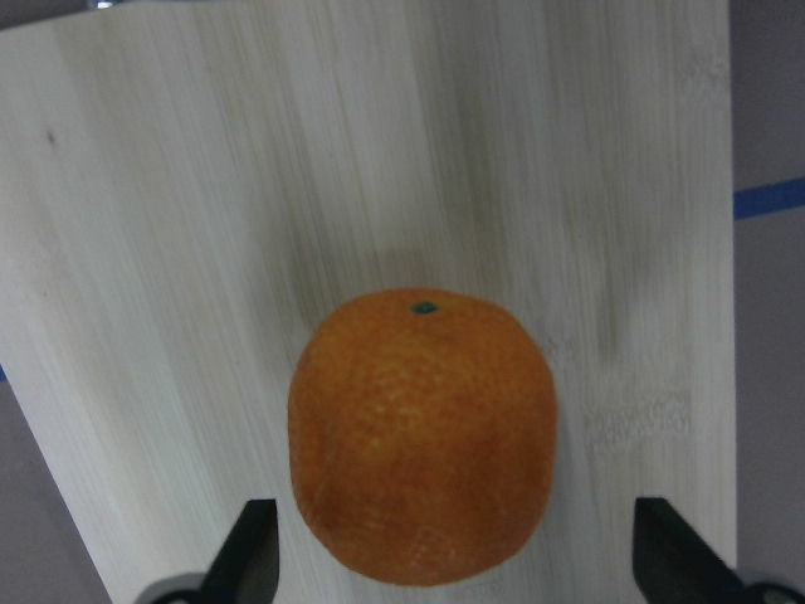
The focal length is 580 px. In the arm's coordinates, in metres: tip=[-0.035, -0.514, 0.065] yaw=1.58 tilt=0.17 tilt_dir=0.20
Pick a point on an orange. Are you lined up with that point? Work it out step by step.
Orange: at (423, 402)
Going straight down, the gripper lands at: (451, 513)
Gap right in the image ≈ -0.008 m
Gap up in the image ≈ 0.044 m
Image right, in the arm's axes = (cos(yaw), sin(yaw)) = (cos(1.58), sin(1.58)) = (-0.009, 1.000)
Image up, in the arm's axes = (-sin(yaw), cos(yaw)) = (-1.000, -0.009)
Move = gap right × image right + gap up × image up = -0.008 × (-0.009, 1.000) + 0.044 × (-1.000, -0.009) = (-0.044, -0.008) m
Goal = tip + move = (-0.035, -0.514) + (-0.044, -0.008) = (-0.079, -0.522) m
Length of the move = √((-0.044)² + (-0.008)²) = 0.045 m
Lined up (within 0.02 m)? 0.045 ≥ 0.02, so no
